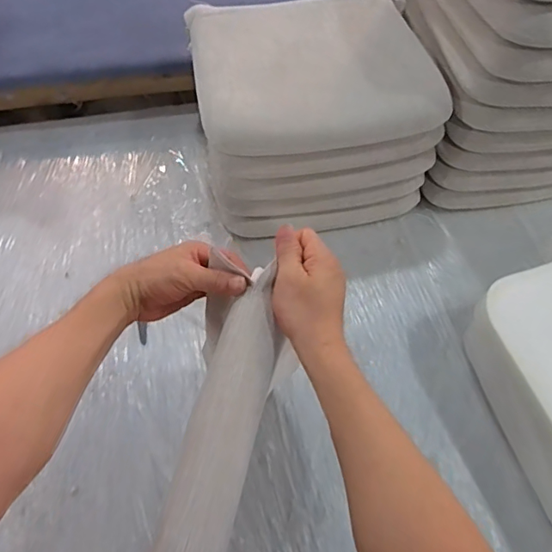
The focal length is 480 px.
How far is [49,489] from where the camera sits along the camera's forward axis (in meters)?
0.797

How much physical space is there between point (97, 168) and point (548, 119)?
3.189 ft

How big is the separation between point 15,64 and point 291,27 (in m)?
0.733

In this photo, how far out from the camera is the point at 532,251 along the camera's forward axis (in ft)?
3.355

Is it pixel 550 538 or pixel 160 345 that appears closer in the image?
pixel 550 538

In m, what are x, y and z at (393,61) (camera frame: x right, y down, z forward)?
(0.212, -0.388, 0.841)

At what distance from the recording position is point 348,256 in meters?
1.029

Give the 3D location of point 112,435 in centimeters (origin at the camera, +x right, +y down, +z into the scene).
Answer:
(-27.6, 26.7, 84.1)

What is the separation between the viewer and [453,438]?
865mm

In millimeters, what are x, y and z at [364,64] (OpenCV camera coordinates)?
(161, -381, 841)

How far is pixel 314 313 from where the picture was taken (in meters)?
0.457

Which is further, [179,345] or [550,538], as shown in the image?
[179,345]

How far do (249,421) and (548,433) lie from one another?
51.0cm

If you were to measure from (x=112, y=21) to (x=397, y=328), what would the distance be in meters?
1.107

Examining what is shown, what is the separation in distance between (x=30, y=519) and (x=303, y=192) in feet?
2.302

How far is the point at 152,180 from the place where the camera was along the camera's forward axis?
3.689 ft

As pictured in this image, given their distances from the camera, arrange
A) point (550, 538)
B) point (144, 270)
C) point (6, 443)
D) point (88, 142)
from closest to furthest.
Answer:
1. point (6, 443)
2. point (144, 270)
3. point (550, 538)
4. point (88, 142)

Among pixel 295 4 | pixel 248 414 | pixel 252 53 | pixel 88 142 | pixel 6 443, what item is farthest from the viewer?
pixel 88 142

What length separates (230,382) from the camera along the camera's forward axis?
1.443 ft

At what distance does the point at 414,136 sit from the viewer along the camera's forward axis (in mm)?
858

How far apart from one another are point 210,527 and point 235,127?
0.600 meters

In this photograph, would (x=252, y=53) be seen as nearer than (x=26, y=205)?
Yes

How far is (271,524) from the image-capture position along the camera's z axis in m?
0.772
